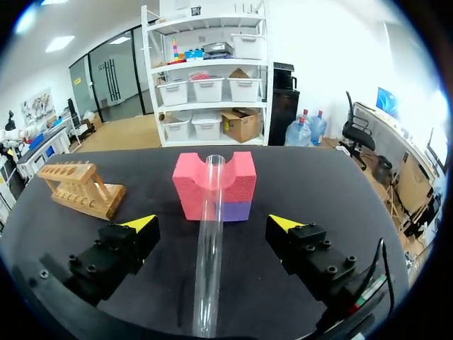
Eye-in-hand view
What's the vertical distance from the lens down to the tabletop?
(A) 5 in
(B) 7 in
(B) 7 in

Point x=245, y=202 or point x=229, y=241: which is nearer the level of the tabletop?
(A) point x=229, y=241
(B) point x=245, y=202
(A) point x=229, y=241

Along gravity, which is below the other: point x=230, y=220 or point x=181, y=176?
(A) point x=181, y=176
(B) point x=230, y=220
(B) point x=230, y=220

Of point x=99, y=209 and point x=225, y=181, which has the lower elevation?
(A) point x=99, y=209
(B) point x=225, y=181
(A) point x=99, y=209

